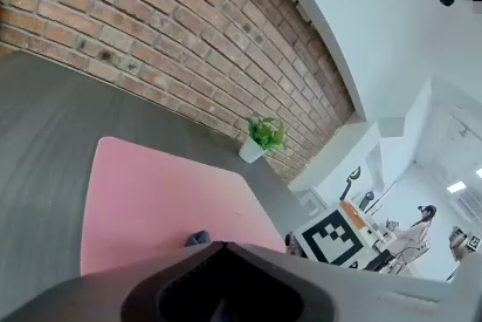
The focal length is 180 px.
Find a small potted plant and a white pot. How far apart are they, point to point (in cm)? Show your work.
Small potted plant: pixel (264, 131), depth: about 74.2 cm
White pot: pixel (249, 152), depth: about 75.2 cm
Difference across the image: about 11.2 cm
Depth difference = 75.2 - 74.2 = 1.0 cm
Distance = sqrt(difference across the image^2 + depth difference^2) = sqrt(11.2^2 + 1.0^2) = 11.2 cm
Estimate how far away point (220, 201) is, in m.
0.422
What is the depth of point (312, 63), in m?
0.813
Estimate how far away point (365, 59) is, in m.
0.735
